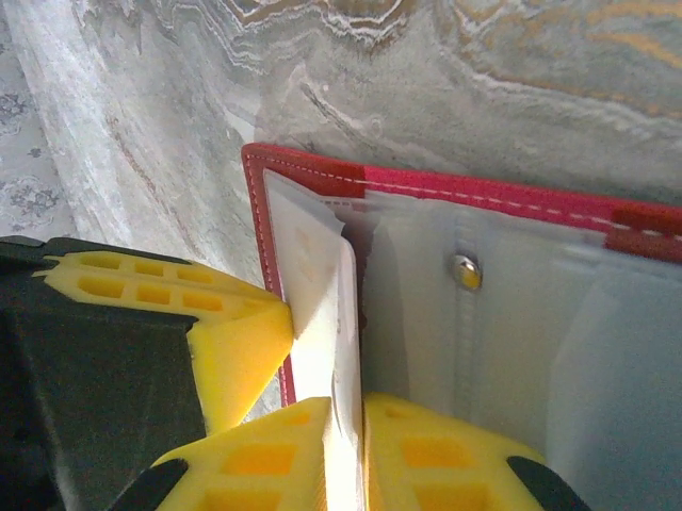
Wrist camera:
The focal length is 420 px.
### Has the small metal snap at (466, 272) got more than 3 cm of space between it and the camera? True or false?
True

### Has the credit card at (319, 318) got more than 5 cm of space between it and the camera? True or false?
True

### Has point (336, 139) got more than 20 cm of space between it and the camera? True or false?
False

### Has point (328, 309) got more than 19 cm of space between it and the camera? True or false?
False

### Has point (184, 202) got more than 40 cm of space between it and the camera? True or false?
False

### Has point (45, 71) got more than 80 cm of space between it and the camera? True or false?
False

